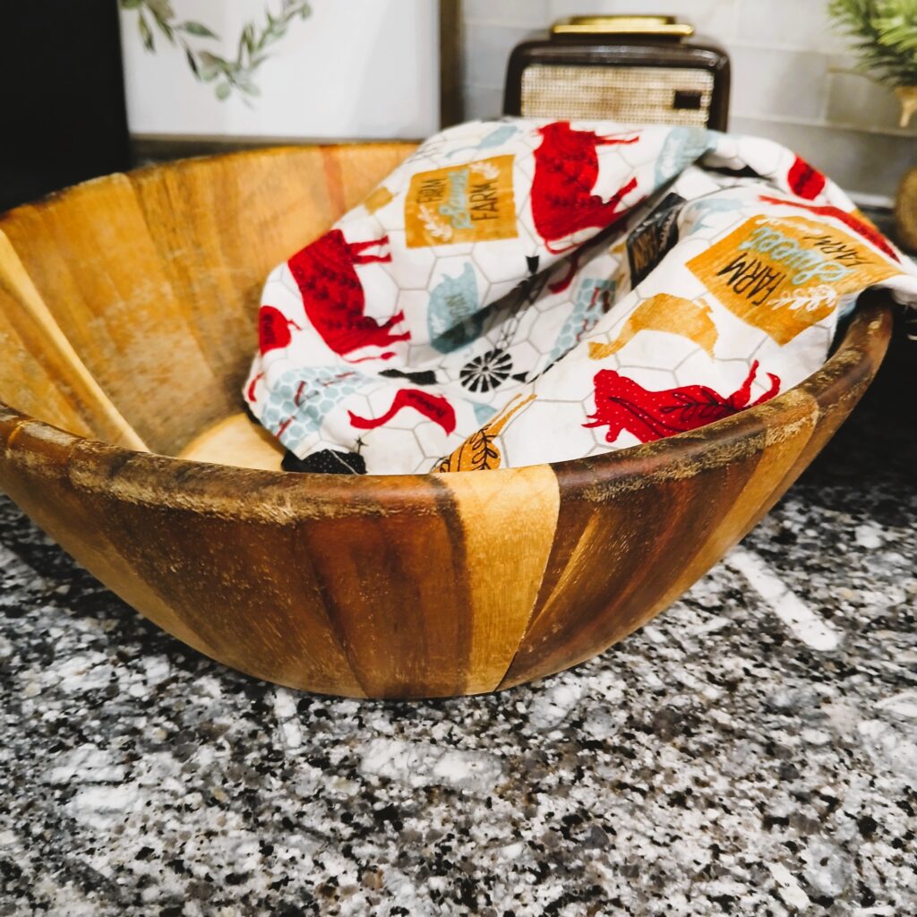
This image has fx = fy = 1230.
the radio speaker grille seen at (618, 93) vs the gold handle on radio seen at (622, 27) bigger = radio speaker grille
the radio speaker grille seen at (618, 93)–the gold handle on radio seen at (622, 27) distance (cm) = 3.9
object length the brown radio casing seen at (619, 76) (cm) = 12.7
